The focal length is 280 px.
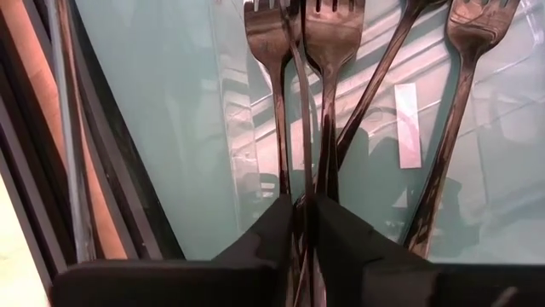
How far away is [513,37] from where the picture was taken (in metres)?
0.12

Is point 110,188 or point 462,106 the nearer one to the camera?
point 462,106

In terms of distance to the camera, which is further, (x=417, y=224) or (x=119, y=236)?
(x=119, y=236)

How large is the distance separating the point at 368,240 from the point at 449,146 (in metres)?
0.08

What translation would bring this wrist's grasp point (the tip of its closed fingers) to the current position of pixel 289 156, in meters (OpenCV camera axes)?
(-0.003, -0.019, 0.030)

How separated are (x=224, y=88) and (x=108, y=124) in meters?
0.07

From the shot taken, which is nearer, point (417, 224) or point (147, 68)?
point (417, 224)

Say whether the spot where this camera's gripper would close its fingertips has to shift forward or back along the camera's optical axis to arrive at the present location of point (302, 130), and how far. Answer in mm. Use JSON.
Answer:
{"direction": "forward", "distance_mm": 28}

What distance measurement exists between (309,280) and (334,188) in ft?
0.14

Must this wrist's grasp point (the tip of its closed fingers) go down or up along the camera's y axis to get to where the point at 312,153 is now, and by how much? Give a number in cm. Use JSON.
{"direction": "up", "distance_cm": 2.1}

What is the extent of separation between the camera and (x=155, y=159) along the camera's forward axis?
0.16m

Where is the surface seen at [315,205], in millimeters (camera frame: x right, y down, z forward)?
(14, 17, 95)

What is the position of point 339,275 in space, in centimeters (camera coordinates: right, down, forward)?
(1.7, 3.1, 7.2)

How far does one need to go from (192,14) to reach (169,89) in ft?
0.14

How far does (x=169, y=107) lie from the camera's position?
15.5cm

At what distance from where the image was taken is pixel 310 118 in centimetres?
13.7

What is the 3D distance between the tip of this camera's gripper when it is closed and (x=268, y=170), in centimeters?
3.8

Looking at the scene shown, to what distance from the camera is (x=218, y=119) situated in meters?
0.15

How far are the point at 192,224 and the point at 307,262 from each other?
6.7cm

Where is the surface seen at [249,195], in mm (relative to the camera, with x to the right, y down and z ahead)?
(-14, 21, 146)

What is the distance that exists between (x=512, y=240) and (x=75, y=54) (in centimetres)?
24.6

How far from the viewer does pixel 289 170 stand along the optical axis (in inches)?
5.50

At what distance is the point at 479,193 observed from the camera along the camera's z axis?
0.409 feet

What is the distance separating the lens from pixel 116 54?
0.16 meters

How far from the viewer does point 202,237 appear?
0.496 ft
